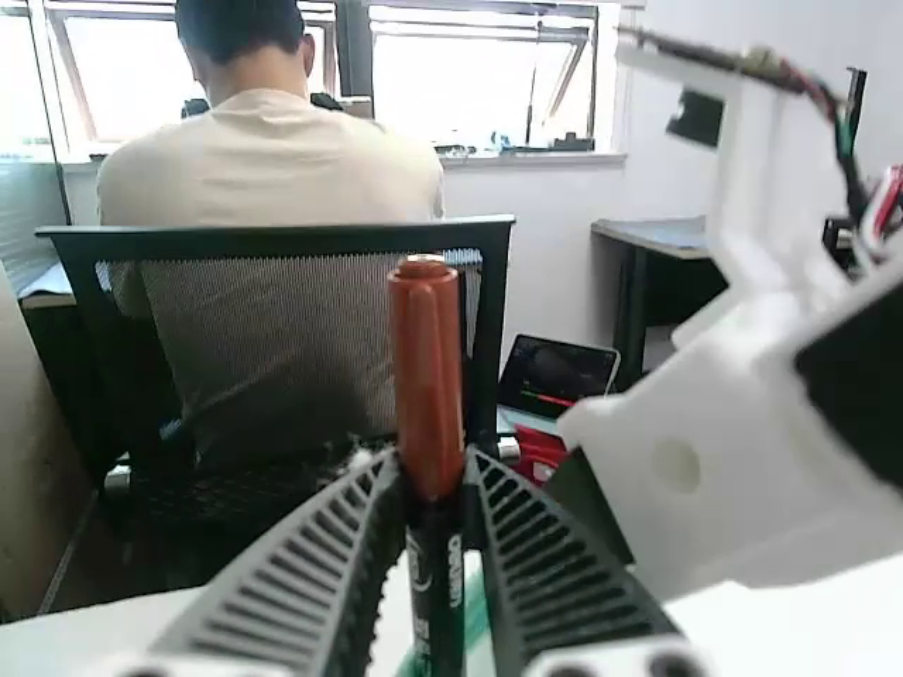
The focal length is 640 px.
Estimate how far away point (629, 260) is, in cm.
221.9
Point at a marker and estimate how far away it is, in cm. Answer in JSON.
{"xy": [431, 584], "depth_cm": 13.1}
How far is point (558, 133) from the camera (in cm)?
227.3
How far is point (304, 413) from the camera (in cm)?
76.8
